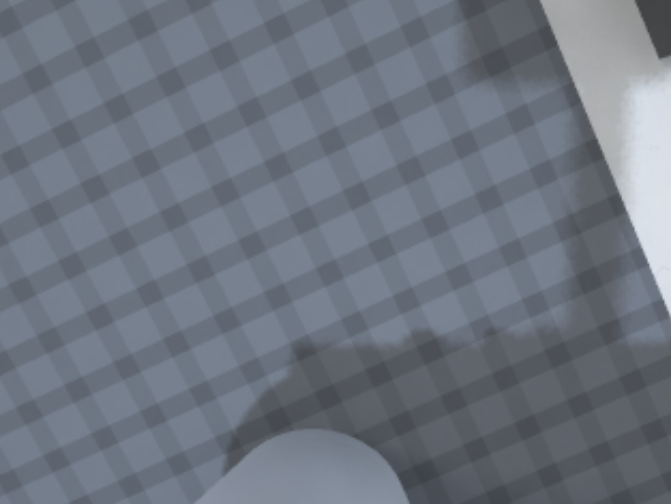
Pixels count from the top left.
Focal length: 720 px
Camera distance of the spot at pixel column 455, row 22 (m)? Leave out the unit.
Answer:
0.204
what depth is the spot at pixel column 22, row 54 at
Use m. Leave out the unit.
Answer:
0.216
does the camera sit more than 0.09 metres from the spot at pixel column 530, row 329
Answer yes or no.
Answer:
yes
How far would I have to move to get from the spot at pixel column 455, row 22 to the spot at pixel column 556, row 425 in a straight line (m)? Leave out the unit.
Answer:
0.124
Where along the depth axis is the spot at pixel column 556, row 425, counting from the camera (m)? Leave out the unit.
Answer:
0.216
